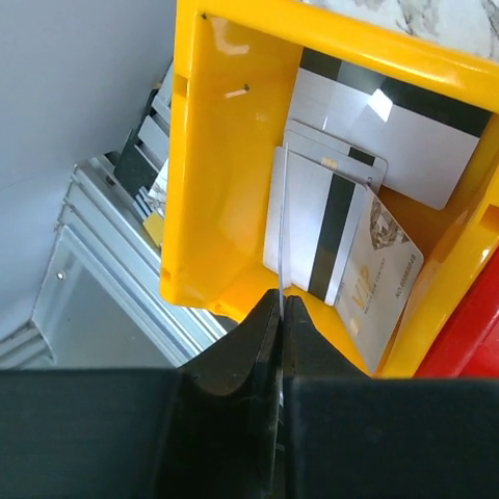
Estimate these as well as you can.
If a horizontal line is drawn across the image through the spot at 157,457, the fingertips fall above it.
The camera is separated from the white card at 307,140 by 20cm.
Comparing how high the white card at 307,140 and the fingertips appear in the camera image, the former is higher.
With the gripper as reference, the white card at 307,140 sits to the right.
